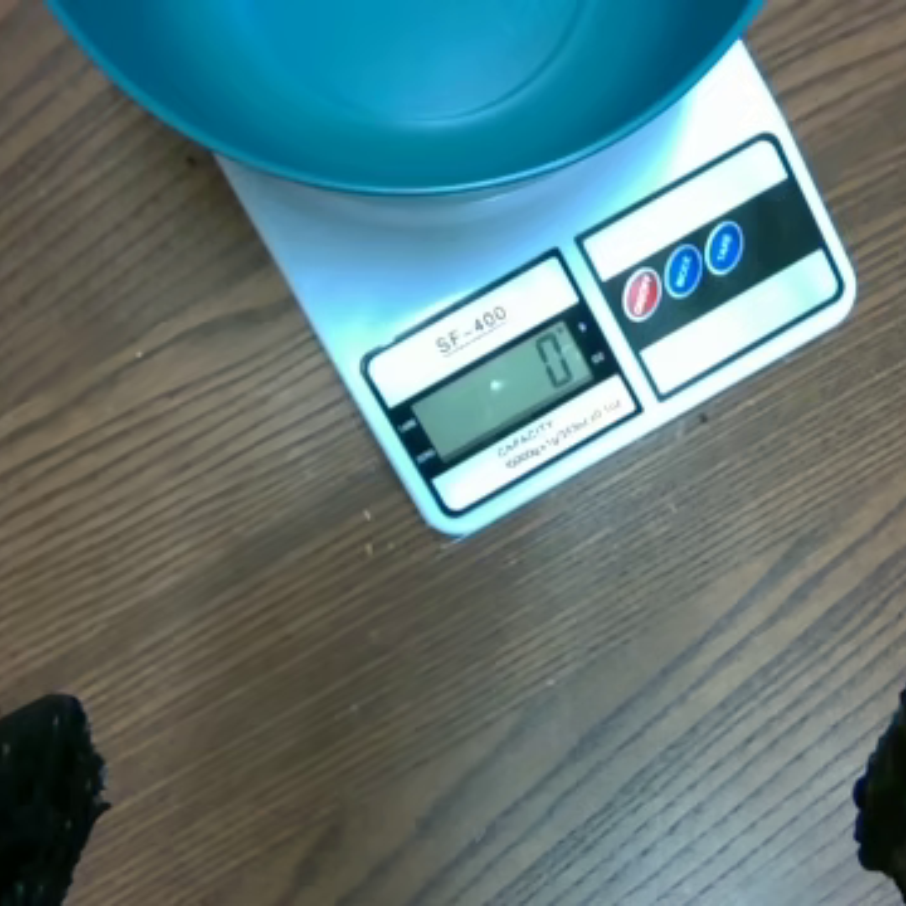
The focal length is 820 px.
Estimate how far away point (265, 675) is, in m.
0.259
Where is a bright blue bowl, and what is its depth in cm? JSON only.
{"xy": [363, 96], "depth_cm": 22.1}
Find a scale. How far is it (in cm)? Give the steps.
Location: (542, 310)
Edges: (332, 356), (776, 104)
Size in pixels = √((776 - 332)² + (356 - 104)²) = 511 px
Physical size ≈ 15.1 cm
Depth = focal length · physical size / size in pixels = 820 · 15.1 / 511 = 24.2 cm
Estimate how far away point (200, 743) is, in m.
0.258
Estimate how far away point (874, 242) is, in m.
0.265
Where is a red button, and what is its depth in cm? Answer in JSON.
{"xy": [643, 290], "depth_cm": 24.3}
